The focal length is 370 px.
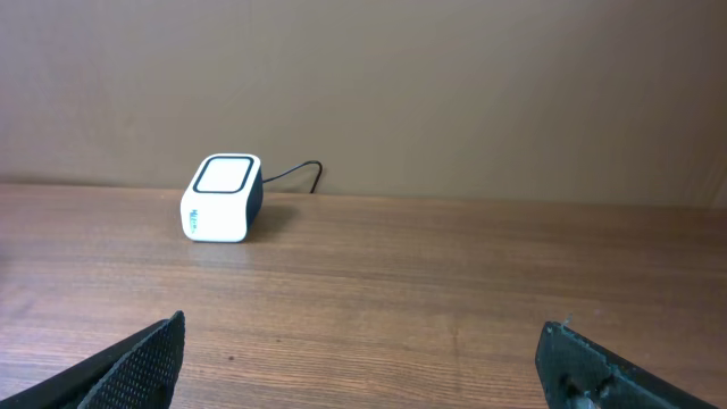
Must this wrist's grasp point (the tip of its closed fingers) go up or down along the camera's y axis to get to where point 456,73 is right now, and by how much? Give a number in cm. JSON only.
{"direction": "up", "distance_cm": 22.8}

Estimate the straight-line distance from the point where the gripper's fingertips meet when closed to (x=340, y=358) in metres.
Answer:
0.25

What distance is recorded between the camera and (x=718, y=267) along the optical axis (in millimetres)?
443

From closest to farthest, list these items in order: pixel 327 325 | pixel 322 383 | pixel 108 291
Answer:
pixel 322 383
pixel 327 325
pixel 108 291

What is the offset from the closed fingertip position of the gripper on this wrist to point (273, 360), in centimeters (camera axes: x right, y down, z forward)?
(-7.6, 10.2, 22.6)

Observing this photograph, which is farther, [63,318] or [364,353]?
[63,318]

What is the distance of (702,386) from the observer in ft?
0.97

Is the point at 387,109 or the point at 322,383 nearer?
the point at 322,383

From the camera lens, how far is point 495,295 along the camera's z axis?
0.40 m

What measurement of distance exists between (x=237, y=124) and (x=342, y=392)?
46.9cm

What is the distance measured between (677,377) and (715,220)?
15.33 inches

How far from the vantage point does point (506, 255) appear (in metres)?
0.47

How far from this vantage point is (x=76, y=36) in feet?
1.89

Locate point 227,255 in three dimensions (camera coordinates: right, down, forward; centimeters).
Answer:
(-16.9, 6.6, 47.1)

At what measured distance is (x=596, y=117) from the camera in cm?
55.3

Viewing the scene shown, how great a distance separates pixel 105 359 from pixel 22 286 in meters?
0.48

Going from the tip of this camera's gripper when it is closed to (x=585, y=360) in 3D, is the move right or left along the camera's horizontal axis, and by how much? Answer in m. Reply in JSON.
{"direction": "right", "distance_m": 0.047}

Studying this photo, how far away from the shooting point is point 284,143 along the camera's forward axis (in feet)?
2.04

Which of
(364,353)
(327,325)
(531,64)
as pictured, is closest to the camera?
(364,353)

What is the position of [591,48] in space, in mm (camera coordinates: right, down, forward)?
(325, -218, 513)

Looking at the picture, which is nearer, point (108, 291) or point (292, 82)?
point (108, 291)

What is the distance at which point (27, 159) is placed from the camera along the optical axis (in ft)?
2.24

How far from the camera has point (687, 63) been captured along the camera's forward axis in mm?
510

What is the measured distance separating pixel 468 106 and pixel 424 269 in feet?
0.90

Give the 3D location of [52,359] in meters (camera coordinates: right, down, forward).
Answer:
(-0.271, 0.138, 0.321)

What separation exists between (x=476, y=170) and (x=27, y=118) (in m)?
0.79

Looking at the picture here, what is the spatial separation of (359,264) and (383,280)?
0.04m
